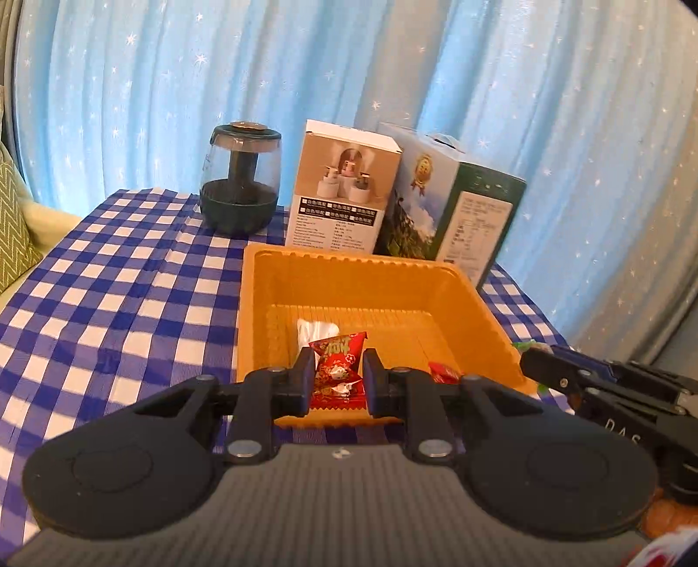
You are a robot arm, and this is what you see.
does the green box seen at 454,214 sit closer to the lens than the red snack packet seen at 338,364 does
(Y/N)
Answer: N
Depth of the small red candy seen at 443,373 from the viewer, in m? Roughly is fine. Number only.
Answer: 0.28
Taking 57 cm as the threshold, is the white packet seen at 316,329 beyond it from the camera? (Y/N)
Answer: N
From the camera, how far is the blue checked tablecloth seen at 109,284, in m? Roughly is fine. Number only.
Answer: 0.33
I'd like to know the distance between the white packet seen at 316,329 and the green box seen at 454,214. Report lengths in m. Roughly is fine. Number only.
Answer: 0.22
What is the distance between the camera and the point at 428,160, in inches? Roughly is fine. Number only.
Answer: 16
